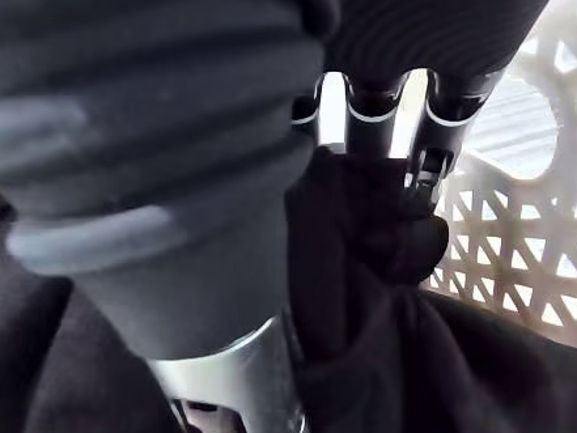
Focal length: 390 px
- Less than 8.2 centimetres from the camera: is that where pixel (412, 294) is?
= no
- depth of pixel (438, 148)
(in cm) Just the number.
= 13.1
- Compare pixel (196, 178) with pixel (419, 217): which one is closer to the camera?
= pixel (196, 178)
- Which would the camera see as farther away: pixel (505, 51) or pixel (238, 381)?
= pixel (505, 51)
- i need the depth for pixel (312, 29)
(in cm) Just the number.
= 6.3
